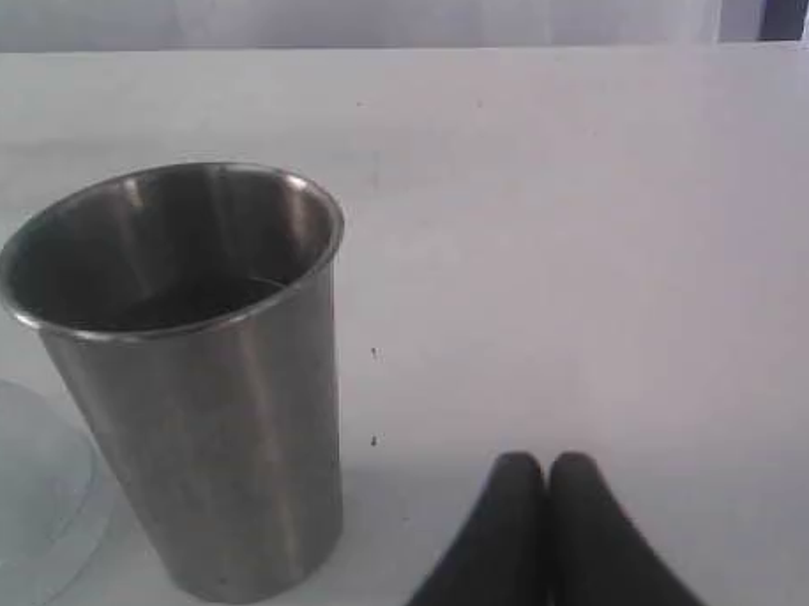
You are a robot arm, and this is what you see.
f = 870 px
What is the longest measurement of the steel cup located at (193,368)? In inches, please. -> 5.6
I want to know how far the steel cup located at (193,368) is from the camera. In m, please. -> 0.222
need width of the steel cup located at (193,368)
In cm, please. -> 7.5
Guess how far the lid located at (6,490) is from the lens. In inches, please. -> 11.6
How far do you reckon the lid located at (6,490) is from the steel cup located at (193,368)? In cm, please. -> 12.4
